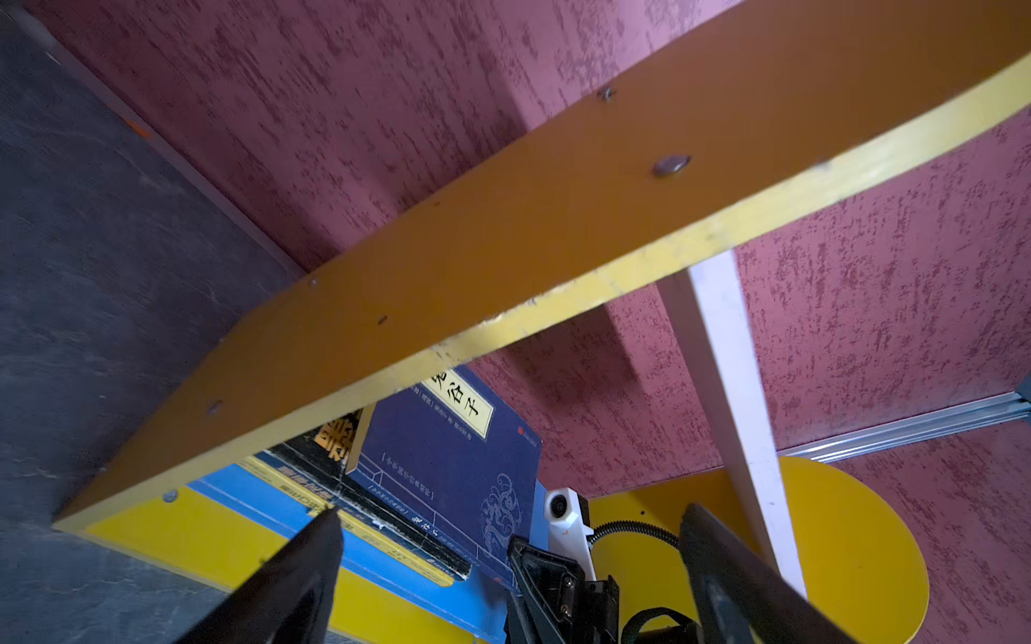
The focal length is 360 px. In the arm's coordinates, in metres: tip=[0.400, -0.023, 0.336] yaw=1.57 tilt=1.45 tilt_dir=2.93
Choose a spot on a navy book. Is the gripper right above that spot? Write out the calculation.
Navy book: pixel (446, 446)
Spot straight below the gripper: left of the image
Gap right in the image ≈ 0.116 m
Gap up in the image ≈ 0.122 m
Image right, in the arm's axes = (cos(yaw), sin(yaw)) = (cos(1.57), sin(1.57)) = (0.001, 1.000)
Image up, in the arm's axes = (-sin(yaw), cos(yaw)) = (-1.000, 0.001)
Move = gap right * image right + gap up * image up = 0.116 * (0.001, 1.000) + 0.122 * (-1.000, 0.001) = (-0.122, 0.116) m
New position = tip + move = (0.400, -0.023) + (-0.122, 0.116) = (0.278, 0.093) m
Length of the move = sqrt((-0.122)^2 + 0.116^2) = 0.168 m
Lined up (within 0.02 m)? 0.168 >= 0.02, so no
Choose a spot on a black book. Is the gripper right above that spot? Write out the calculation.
Black book: pixel (334, 440)
Spot straight below the gripper: left of the image
Gap right in the image ≈ 0.040 m
Gap up in the image ≈ 0.094 m
Image right, in the arm's axes = (cos(yaw), sin(yaw)) = (cos(1.57), sin(1.57)) = (0.001, 1.000)
Image up, in the arm's axes = (-sin(yaw), cos(yaw)) = (-1.000, 0.001)
Move = gap right * image right + gap up * image up = 0.040 * (0.001, 1.000) + 0.094 * (-1.000, 0.001) = (-0.094, 0.040) m
New position = tip + move = (0.400, -0.023) + (-0.094, 0.040) = (0.306, 0.017) m
Length of the move = sqrt((-0.094)^2 + 0.040^2) = 0.102 m
Lined up (within 0.02 m)? 0.102 >= 0.02, so no
